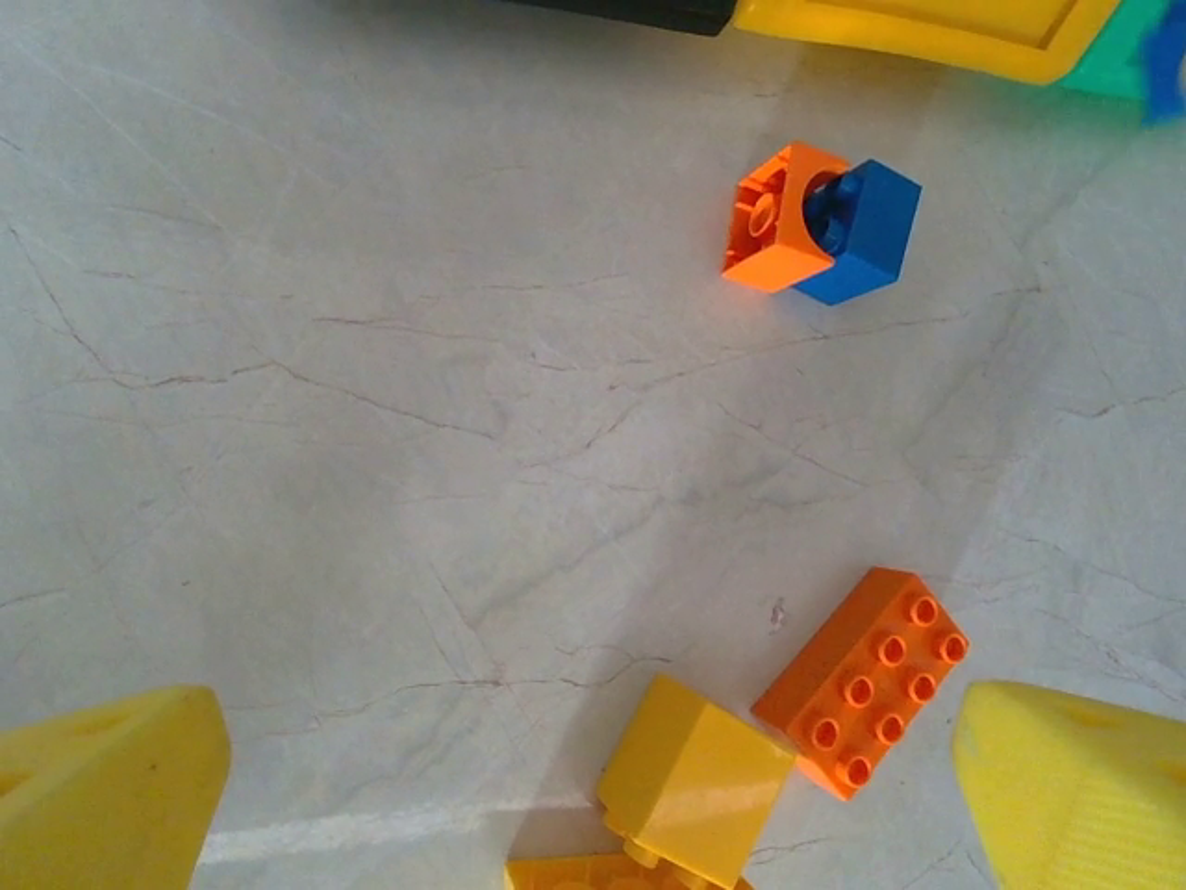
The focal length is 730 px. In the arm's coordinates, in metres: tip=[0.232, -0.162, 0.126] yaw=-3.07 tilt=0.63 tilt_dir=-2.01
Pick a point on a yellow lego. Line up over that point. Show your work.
Yellow lego: pixel (693, 777)
Going straight down, the gripper lands at: (448, 613)
Gap right in the image: about 0.055 m
Gap up in the image: about -0.040 m
Image right, in the arm's axes = (cos(yaw), sin(yaw)) = (cos(-3.07), sin(-3.07)) = (-0.997, -0.072)
Image up, in the arm's axes = (-sin(yaw), cos(yaw)) = (0.072, -0.997)
Move = gap right * image right + gap up * image up = 0.055 * (-0.997, -0.072) + (-0.040) * (0.072, -0.997) = (-0.058, 0.036) m
Target = tip + move = (0.232, -0.162) + (-0.058, 0.036) = (0.174, -0.126) m
Distance to move = sqrt((-0.058)^2 + 0.036^2) = 0.068 m
Lined up already (within 0.02 m)? 0.068 >= 0.02, so no
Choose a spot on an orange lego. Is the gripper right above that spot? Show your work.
Orange lego: pixel (849, 694)
Going straight down, the gripper lands at: (448, 613)
Gap right in the image: about 0.109 m
Gap up in the image: about -0.026 m
Image right, in the arm's axes = (cos(yaw), sin(yaw)) = (cos(-3.07), sin(-3.07)) = (-0.997, -0.072)
Image up, in the arm's axes = (-sin(yaw), cos(yaw)) = (0.072, -0.997)
Move = gap right * image right + gap up * image up = 0.109 * (-0.997, -0.072) + (-0.026) * (0.072, -0.997) = (-0.111, 0.018) m
Target = tip + move = (0.232, -0.162) + (-0.111, 0.018) = (0.121, -0.144) m
Distance to move = sqrt((-0.111)^2 + 0.018^2) = 0.112 m
Lined up (within 0.02 m)? 0.112 >= 0.02, so no
